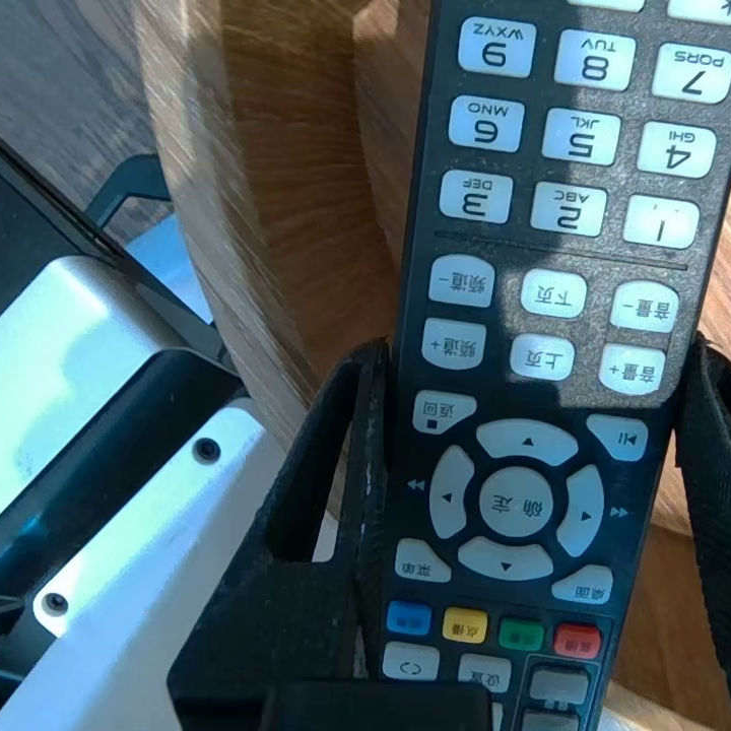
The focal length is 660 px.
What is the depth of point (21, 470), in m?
0.25
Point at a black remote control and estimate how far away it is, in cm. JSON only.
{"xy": [587, 92], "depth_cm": 9.3}
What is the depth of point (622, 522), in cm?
11.1
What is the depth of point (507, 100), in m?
0.10
